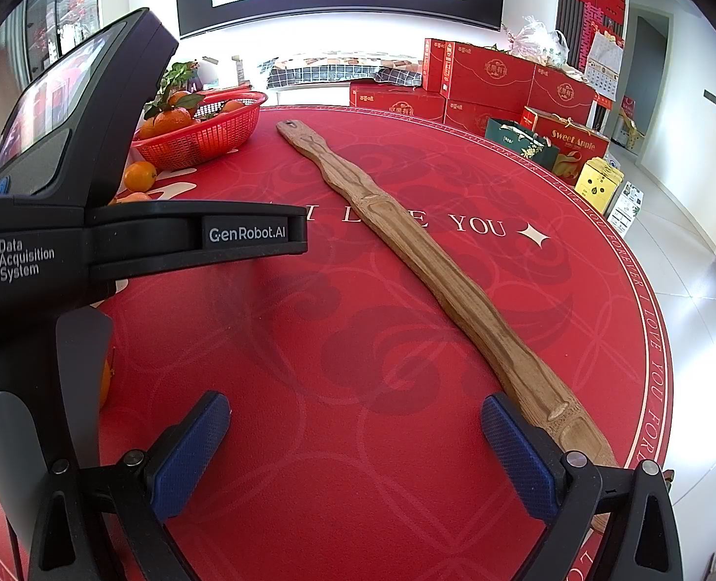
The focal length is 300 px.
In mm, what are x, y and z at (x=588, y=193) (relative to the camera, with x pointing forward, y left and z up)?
(921, -931, 407)

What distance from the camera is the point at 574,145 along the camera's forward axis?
103.3 centimetres

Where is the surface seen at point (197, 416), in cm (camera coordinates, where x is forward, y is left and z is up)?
(8.3, 5.3, -4.1)

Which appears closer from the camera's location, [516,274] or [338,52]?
[516,274]

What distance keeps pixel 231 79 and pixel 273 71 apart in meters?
0.371

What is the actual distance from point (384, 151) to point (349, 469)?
0.882 feet

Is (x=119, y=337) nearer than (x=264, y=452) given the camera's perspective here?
No

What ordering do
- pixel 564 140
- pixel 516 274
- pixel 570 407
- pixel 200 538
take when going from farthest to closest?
pixel 564 140, pixel 516 274, pixel 570 407, pixel 200 538

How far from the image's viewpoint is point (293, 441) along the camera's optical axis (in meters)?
0.101

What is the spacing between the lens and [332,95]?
1.268m

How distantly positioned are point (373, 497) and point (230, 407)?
66 mm

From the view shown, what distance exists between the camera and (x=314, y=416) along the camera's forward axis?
10.8 centimetres

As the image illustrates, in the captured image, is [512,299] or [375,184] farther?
[375,184]

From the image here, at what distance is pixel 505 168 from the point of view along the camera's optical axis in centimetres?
26.6

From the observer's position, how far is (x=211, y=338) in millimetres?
130

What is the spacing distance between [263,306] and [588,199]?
132.3 centimetres

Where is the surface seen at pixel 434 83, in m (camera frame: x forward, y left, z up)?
(1.156, -0.358, 0.985)

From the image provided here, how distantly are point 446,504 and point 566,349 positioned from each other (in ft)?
0.323

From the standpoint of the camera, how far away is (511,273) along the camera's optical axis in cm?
16.3

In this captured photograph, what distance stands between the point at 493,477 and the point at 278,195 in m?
0.217

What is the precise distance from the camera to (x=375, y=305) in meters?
0.145

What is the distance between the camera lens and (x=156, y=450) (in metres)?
0.065

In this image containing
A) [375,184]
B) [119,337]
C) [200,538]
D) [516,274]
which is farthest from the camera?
[375,184]
